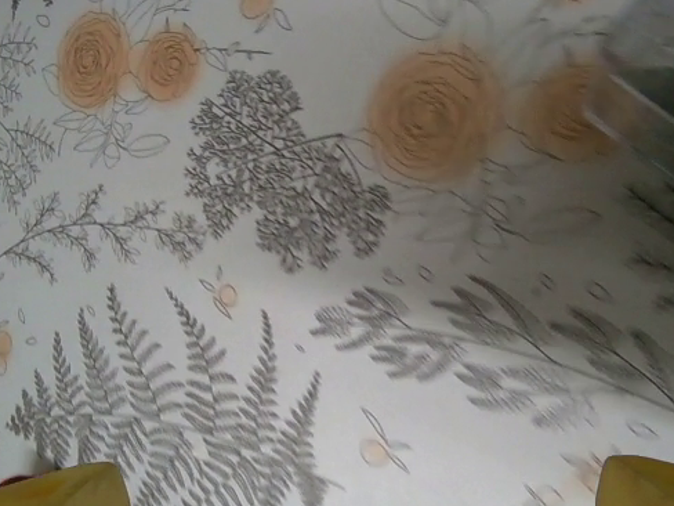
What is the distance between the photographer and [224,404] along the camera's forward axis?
190 mm

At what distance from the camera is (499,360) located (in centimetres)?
15.0

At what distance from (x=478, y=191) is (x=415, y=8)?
60 mm

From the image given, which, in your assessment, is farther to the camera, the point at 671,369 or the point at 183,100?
the point at 183,100

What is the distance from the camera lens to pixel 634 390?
5.29 inches

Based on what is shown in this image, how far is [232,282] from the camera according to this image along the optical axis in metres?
0.190

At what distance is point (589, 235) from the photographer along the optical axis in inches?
5.56

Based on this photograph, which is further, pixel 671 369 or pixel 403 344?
pixel 403 344

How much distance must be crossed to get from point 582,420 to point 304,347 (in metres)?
0.086

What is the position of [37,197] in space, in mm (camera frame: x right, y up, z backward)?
(-129, 24, -237)

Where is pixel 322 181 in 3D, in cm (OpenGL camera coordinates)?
(-0.5, 2.3, -17.7)

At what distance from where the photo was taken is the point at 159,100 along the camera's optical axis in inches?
8.21

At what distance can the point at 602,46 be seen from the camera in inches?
5.60

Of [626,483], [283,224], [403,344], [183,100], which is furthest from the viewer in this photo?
[183,100]

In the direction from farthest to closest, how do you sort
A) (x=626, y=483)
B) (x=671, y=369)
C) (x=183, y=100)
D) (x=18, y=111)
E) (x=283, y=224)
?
(x=18, y=111) → (x=183, y=100) → (x=283, y=224) → (x=671, y=369) → (x=626, y=483)

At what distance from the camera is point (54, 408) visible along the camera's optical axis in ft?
0.745

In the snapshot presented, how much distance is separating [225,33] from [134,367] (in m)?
0.128

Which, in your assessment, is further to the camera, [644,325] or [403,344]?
[403,344]

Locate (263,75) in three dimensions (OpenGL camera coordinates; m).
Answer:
(-0.025, 0.061, -0.189)

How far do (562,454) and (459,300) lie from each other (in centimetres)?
5.0

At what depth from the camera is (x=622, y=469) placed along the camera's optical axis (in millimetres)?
82

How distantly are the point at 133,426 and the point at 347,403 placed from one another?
3.66 inches

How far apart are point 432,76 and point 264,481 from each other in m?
0.142
